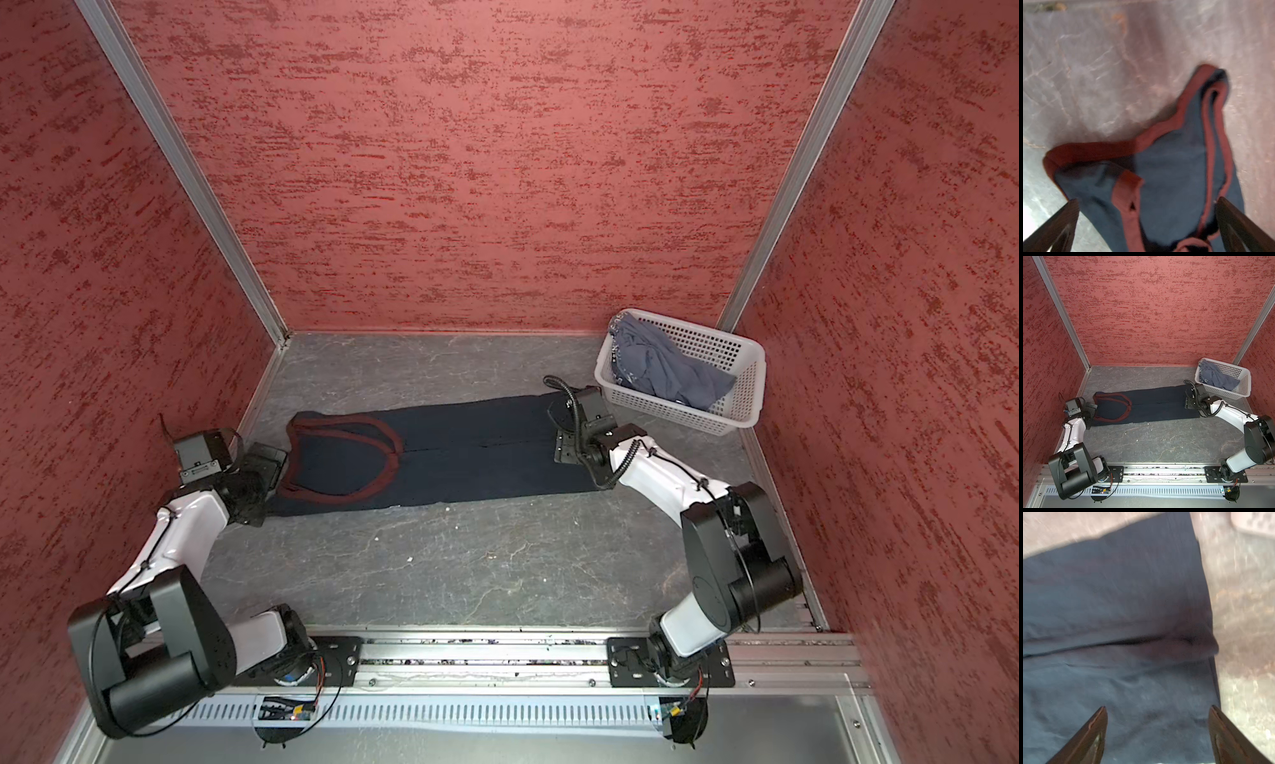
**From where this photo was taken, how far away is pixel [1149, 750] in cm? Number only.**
15.8

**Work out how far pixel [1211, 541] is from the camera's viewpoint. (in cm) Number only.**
16.3

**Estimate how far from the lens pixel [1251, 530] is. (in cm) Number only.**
14.6

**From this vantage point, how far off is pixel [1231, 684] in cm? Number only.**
14.9

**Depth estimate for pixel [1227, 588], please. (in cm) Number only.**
15.7

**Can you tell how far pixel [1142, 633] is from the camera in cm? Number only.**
16.9

